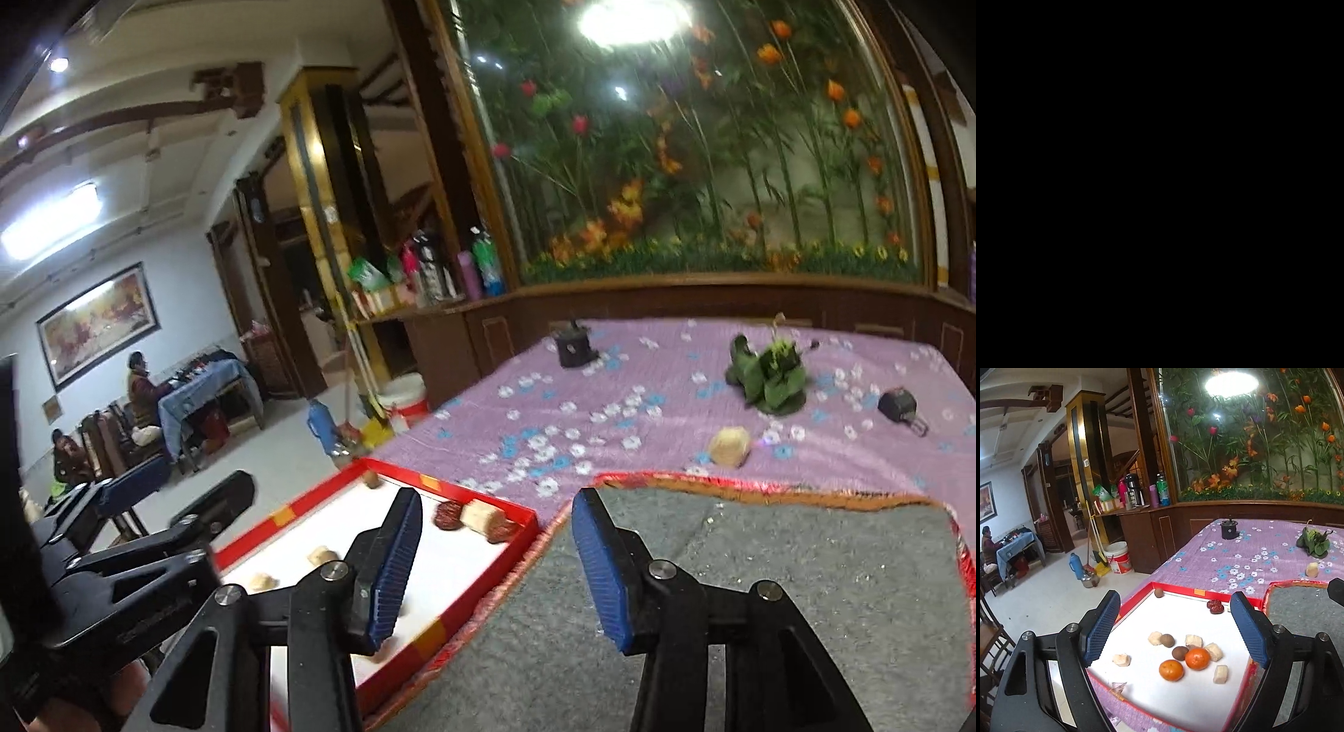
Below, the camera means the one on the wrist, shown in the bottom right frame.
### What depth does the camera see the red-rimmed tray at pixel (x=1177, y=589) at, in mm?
approx. 385mm

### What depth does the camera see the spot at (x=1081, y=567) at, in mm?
approx. 2063mm

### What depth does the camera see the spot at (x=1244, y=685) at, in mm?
approx. 157mm

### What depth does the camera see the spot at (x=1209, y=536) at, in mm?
approx. 677mm

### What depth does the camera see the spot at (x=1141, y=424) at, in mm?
approx. 1412mm

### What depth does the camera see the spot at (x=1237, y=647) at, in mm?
approx. 226mm

